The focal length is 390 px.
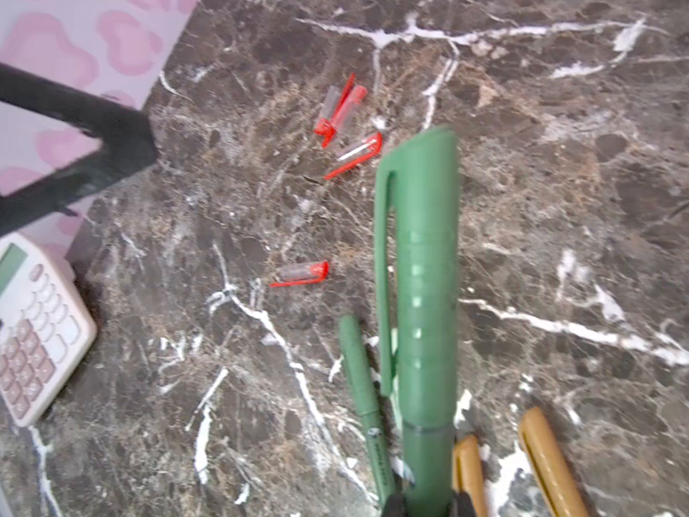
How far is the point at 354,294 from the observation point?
0.889 ft

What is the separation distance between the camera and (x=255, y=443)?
29.2cm

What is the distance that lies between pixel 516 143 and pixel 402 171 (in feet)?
0.612

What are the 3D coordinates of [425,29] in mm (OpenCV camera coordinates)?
(62, -159, 284)

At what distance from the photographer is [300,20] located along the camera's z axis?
360 mm

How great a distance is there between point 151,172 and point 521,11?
0.364 meters

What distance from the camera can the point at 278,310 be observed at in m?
0.306

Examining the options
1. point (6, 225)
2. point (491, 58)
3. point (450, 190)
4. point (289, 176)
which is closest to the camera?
point (450, 190)

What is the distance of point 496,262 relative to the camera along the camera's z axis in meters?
0.220

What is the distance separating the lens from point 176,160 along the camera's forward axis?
0.414 meters

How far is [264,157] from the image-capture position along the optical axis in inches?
13.70

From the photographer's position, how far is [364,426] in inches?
9.27

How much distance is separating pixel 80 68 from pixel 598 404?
1.913 ft

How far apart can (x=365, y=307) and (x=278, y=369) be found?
0.260 ft

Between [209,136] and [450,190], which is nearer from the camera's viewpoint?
[450,190]

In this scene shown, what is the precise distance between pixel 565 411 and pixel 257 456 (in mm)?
208

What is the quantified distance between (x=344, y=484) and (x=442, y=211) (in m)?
0.223

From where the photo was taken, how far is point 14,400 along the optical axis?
0.440 m

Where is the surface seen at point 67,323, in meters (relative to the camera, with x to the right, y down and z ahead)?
(-0.249, 0.056, 0.422)

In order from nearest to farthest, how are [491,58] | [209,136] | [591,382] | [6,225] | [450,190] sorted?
[450,190] < [6,225] < [591,382] < [491,58] < [209,136]

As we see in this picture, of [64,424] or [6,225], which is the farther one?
[64,424]

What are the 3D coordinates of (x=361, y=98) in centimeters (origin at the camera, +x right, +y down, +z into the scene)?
(1.5, -11.3, 29.8)

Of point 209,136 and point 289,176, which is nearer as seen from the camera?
point 289,176
